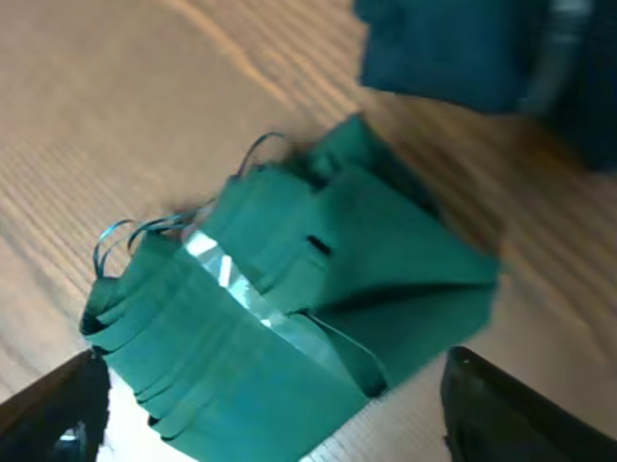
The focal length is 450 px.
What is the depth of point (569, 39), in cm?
21.0
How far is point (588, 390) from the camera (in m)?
0.231
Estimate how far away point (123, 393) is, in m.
0.281
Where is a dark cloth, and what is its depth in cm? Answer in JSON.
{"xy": [457, 15], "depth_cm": 21.6}
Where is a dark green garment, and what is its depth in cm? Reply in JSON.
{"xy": [325, 226], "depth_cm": 20.2}
